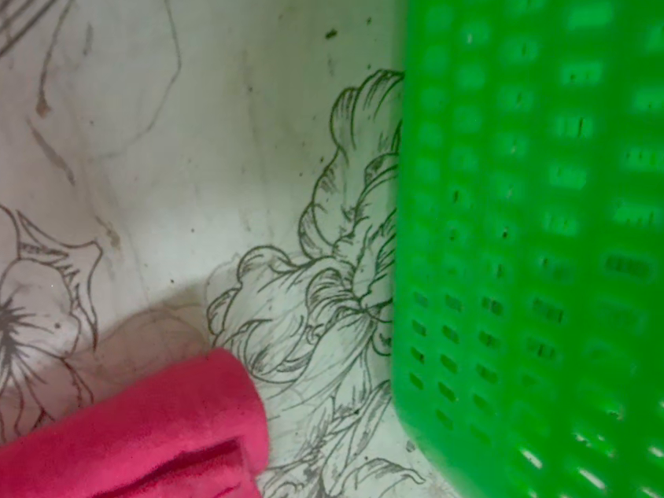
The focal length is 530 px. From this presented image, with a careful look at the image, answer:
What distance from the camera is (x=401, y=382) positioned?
158 millimetres

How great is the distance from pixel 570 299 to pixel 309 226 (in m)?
0.06

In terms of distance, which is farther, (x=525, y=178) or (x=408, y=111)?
(x=408, y=111)

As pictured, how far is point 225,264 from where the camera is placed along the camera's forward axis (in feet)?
0.43

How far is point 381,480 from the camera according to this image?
182 mm

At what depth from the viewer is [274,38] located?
12.7 centimetres

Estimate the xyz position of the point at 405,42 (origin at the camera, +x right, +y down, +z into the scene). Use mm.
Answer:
(16, -47, 150)

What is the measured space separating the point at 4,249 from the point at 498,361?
4.09 inches

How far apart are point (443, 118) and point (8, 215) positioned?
0.09 meters

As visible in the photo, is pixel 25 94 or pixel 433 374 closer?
pixel 25 94

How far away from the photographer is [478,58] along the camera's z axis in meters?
0.12

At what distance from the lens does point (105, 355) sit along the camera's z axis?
0.373 ft

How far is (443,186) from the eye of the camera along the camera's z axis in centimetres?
13.0

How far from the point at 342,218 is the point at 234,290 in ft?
0.12

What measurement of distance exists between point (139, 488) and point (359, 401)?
0.08 metres

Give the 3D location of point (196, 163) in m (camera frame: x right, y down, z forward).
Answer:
(-0.031, -0.018, 0.120)

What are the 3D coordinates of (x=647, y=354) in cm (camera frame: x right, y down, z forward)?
(4.5, 1.6, 9.3)

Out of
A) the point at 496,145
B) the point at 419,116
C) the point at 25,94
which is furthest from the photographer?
the point at 419,116

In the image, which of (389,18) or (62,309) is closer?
(62,309)

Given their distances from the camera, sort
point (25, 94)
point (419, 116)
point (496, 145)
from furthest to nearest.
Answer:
point (419, 116), point (496, 145), point (25, 94)

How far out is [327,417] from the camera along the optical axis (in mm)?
161

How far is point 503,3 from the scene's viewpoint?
111 mm

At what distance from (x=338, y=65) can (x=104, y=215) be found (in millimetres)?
67
